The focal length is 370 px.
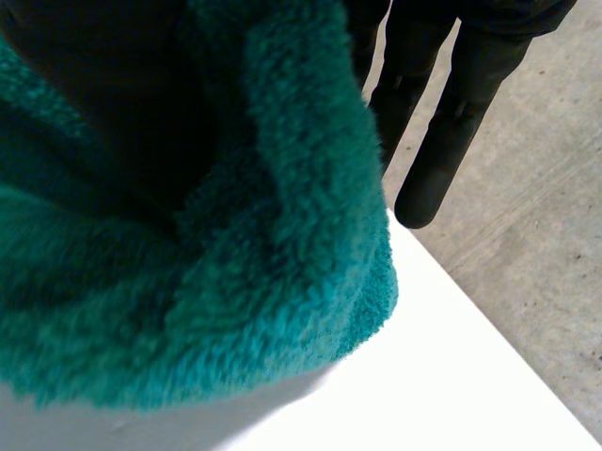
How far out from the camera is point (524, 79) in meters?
0.584

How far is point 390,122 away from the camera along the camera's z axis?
0.130 m

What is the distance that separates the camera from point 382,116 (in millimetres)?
130

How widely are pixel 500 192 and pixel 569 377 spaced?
278 millimetres

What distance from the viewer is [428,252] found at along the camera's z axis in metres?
0.636

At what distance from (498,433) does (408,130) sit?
53.5 cm

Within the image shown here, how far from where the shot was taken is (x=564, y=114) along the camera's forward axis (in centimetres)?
54.7

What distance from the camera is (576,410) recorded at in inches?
19.46

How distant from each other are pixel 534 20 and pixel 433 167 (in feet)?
0.153

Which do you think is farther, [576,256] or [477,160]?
[477,160]

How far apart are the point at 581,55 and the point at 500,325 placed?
1.377ft

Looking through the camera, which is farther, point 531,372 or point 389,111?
point 531,372

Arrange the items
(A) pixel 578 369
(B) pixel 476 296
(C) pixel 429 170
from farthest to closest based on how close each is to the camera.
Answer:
(B) pixel 476 296, (A) pixel 578 369, (C) pixel 429 170

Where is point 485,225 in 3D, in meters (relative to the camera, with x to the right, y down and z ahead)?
(0.301, 0.004, 0.590)

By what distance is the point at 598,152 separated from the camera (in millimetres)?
518

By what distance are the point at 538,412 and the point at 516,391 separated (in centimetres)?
3.0

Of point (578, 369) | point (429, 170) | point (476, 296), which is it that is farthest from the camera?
point (476, 296)

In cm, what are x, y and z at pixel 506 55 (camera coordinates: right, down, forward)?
(5.6, -4.4, 9.8)

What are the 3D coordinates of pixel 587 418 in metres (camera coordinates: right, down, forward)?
(0.383, 0.260, 0.487)

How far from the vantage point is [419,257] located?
1.774 ft

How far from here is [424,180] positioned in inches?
4.80

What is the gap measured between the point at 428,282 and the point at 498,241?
0.195 m
